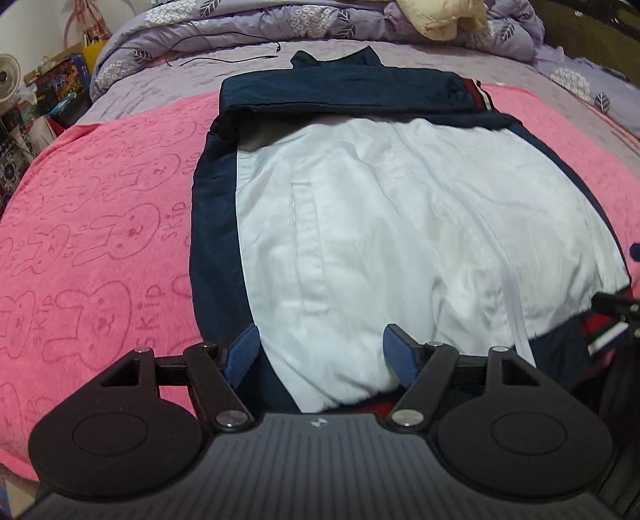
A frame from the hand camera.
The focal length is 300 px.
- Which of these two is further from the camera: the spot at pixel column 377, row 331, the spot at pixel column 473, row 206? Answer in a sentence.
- The spot at pixel column 473, row 206 is the farther one.
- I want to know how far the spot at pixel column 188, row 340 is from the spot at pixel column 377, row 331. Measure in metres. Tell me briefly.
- Just about 0.117 m.
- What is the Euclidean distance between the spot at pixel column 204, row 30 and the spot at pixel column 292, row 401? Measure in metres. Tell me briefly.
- About 1.063 m, straight-line.
